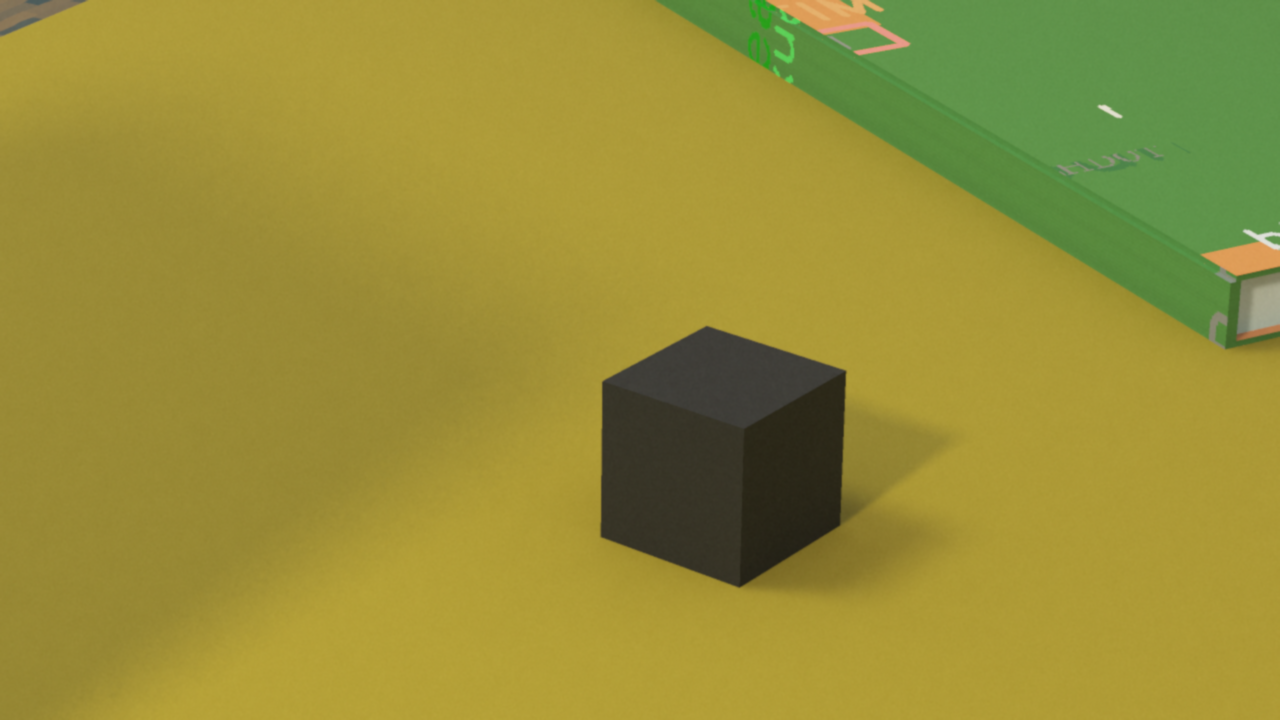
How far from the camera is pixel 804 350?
57.5 cm

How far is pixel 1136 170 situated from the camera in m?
0.61

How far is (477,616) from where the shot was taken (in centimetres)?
49.8

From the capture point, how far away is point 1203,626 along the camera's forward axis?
1.635ft

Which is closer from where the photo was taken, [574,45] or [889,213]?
[889,213]

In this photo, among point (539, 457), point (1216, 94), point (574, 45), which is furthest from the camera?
point (574, 45)

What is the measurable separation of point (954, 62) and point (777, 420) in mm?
167

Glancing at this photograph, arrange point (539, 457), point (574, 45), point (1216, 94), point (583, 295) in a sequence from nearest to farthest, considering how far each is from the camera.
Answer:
point (539, 457) < point (583, 295) < point (1216, 94) < point (574, 45)

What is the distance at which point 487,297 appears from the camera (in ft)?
1.94

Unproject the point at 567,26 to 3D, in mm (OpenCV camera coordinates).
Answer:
(-13, -61, 704)

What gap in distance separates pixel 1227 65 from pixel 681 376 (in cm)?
18.0

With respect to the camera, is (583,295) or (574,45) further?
(574,45)

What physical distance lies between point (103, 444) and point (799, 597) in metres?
0.10

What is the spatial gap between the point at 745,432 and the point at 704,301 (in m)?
0.10

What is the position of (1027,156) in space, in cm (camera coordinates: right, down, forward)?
(6.2, -3.2, 61.7)

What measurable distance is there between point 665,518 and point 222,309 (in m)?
0.10

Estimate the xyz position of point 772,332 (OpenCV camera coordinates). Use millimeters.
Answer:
(20, -4, 581)

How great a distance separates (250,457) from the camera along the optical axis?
21.24 inches

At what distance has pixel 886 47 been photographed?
0.66 meters

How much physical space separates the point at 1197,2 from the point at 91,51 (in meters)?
0.20

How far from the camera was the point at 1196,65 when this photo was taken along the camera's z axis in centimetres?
65.5

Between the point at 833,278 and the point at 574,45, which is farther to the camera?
the point at 574,45

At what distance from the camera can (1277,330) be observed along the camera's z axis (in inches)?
22.89
